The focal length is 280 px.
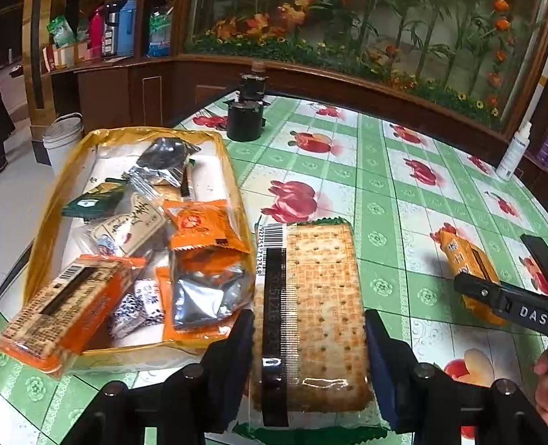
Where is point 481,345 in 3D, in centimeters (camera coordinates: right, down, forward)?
(20.0, 11.9, 20.1)

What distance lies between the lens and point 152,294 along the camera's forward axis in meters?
0.199

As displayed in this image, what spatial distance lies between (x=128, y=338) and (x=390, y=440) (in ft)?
0.674

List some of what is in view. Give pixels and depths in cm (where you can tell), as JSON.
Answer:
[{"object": "yellow tray", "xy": [47, 220]}, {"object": "worktop", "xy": [402, 191], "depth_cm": 39.4}, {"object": "cracker pack", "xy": [311, 315], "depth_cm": 10.5}]

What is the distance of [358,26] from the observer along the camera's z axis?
1.053m

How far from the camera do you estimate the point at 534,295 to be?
0.422 feet

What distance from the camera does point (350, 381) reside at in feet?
0.282

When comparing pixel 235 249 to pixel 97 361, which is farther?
pixel 235 249

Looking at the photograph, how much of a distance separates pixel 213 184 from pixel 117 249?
161mm

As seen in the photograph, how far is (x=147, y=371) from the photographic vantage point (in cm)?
16.8

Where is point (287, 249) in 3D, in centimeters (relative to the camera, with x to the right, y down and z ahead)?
(0.6, 1.2, 12.9)

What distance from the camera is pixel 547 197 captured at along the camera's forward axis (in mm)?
1021

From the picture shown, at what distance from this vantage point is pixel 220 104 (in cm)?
57.0

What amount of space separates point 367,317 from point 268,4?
1421 mm

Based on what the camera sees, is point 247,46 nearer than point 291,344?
No

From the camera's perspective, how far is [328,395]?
0.083 m

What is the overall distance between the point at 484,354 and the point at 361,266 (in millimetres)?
159

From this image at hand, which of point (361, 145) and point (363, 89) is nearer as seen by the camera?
point (361, 145)
